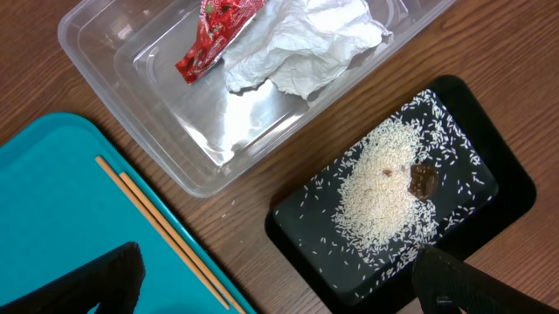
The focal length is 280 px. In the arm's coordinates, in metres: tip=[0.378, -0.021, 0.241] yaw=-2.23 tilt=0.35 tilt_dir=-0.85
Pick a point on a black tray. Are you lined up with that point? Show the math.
Black tray: at (498, 212)
Where the gripper would land: (263, 167)
Error right in the image ≈ 0.289 m
Error up in the image ≈ -0.054 m
Image right, in the arm's axes = (cos(yaw), sin(yaw)) = (cos(-2.23), sin(-2.23)) = (-0.612, -0.790)
Image up, in the arm's axes = (-sin(yaw), cos(yaw)) = (0.790, -0.612)
Move = error right * image right + error up * image up = 0.289 * (-0.612, -0.790) + (-0.054) * (0.790, -0.612) = (-0.220, -0.195) m
Target = tip + move = (0.378, -0.021) + (-0.220, -0.195) = (0.158, -0.216) m
Length of the move = sqrt((-0.220)^2 + (-0.195)^2) = 0.294 m
Lined up (within 0.02 m)? 0.294 >= 0.02, so no
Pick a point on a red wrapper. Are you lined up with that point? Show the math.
Red wrapper: at (225, 14)
Where the gripper would land: (263, 167)
Error right in the image ≈ -0.040 m
Error up in the image ≈ 0.160 m
Image right, in the arm's axes = (cos(yaw), sin(yaw)) = (cos(-2.23), sin(-2.23)) = (-0.612, -0.790)
Image up, in the arm's axes = (-sin(yaw), cos(yaw)) = (0.790, -0.612)
Move = error right * image right + error up * image up = -0.040 * (-0.612, -0.790) + 0.160 * (0.790, -0.612) = (0.151, -0.066) m
Target = tip + move = (0.378, -0.021) + (0.151, -0.066) = (0.529, -0.087) m
Length of the move = sqrt(0.151^2 + (-0.066)^2) = 0.165 m
Lined up (within 0.02 m)? 0.165 >= 0.02, so no
